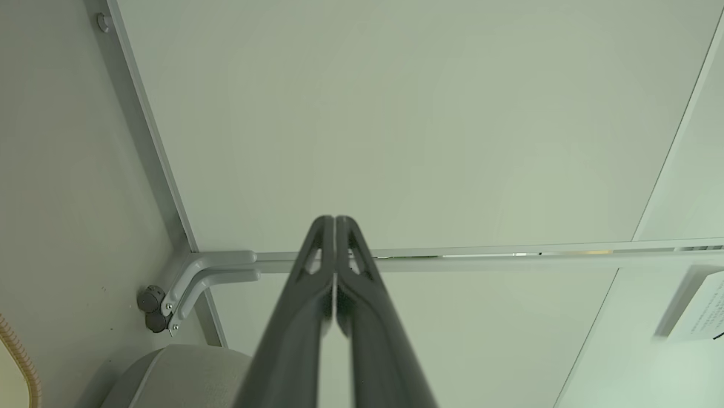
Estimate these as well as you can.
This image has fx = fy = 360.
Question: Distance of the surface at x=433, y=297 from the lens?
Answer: 1.066 m

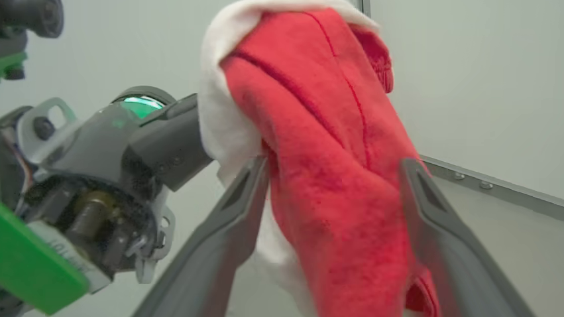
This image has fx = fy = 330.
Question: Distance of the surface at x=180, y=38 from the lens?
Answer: 0.613 m

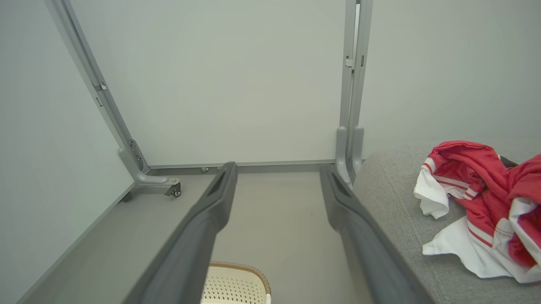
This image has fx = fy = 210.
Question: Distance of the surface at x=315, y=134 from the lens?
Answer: 0.868 m

